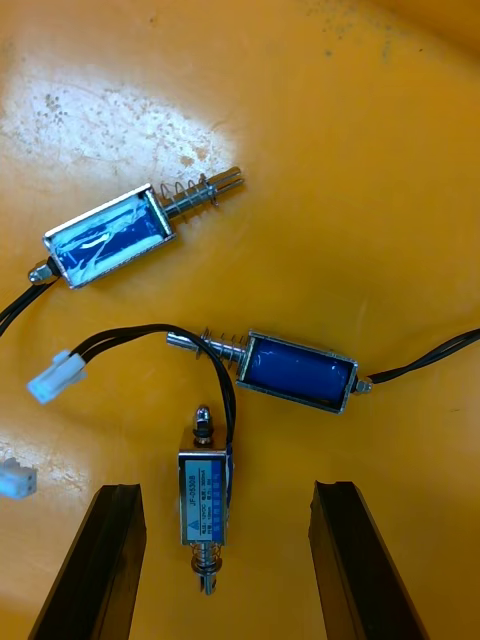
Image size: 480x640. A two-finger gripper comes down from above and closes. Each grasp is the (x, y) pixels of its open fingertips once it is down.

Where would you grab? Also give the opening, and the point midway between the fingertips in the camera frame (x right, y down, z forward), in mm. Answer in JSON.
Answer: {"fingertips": [[142, 462], [273, 449]], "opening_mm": 40, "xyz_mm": [-7, 45, 120]}

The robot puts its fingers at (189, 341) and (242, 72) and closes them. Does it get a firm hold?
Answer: No

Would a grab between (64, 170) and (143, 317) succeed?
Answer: Yes

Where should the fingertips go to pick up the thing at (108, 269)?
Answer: [[106, 163], [171, 290]]

